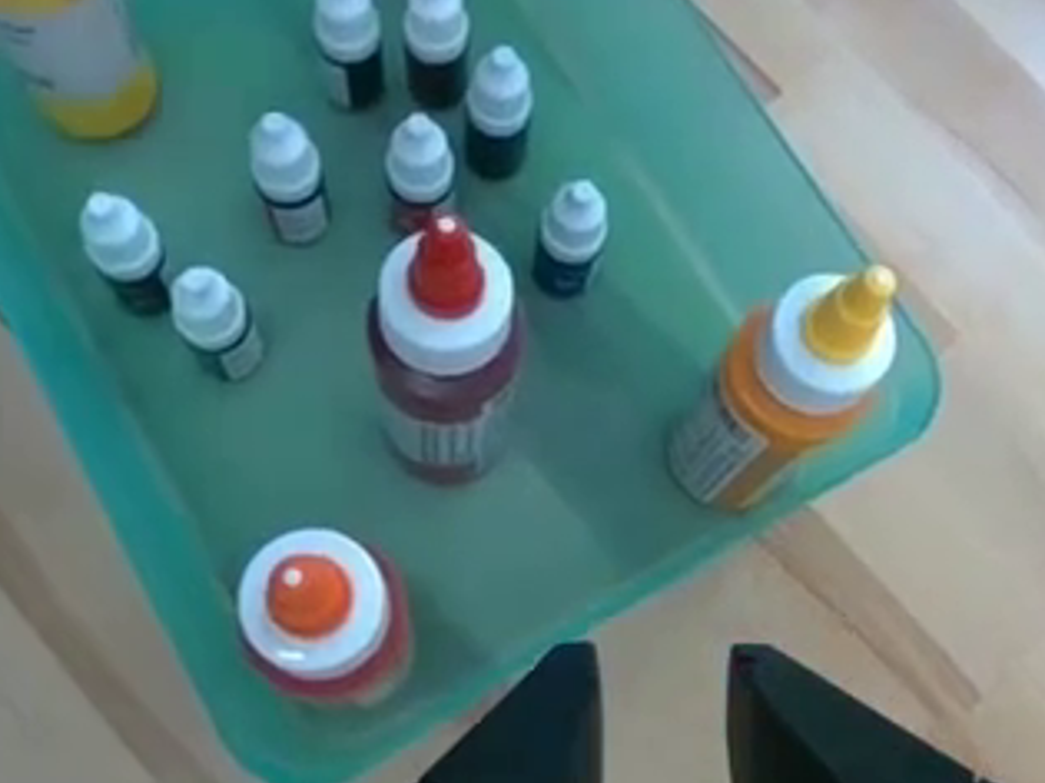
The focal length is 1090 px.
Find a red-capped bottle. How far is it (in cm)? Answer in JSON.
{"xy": [442, 326], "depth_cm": 21.5}
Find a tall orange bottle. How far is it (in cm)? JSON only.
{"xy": [804, 363], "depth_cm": 22.5}
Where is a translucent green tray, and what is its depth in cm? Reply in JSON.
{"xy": [223, 462], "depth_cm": 30.1}
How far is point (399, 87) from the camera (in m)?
0.332
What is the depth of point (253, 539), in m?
0.297
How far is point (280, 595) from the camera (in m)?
0.196
